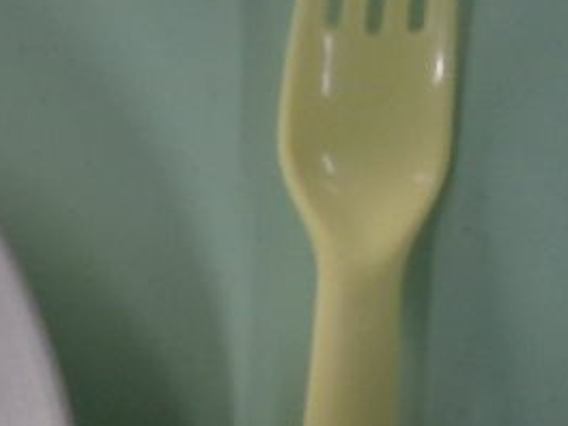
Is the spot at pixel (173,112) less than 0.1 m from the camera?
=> no
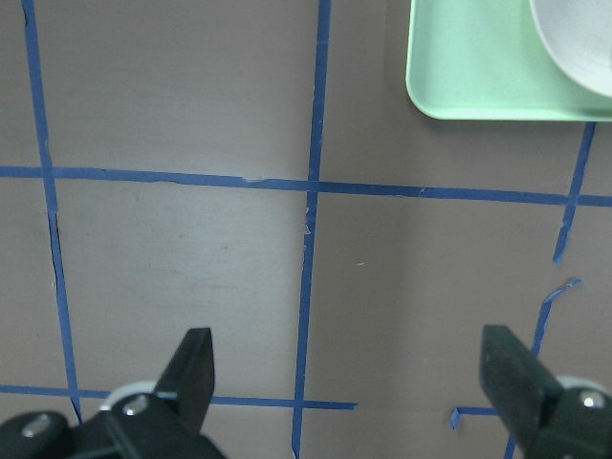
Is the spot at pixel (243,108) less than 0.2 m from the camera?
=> no
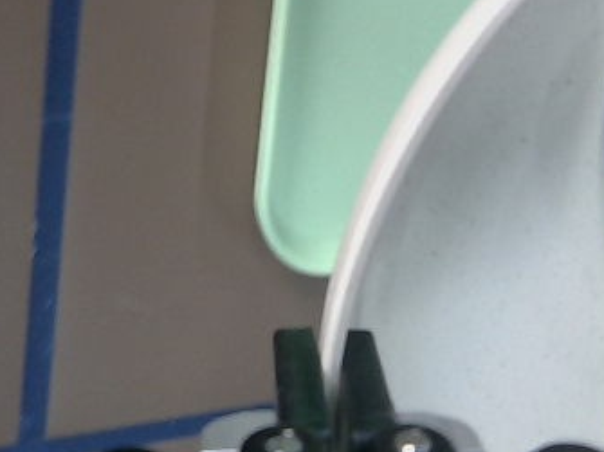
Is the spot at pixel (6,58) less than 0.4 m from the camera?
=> yes
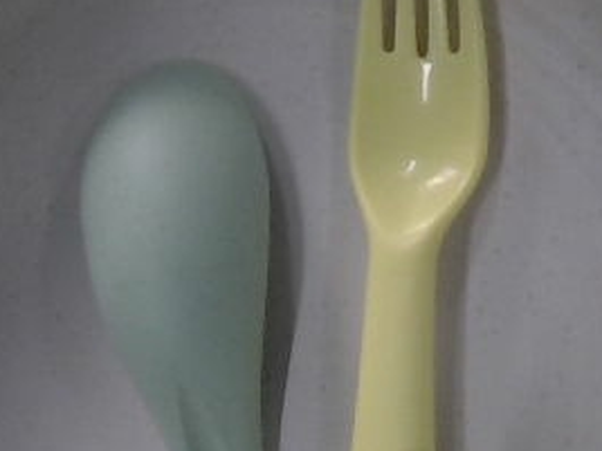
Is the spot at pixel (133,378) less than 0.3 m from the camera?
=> yes
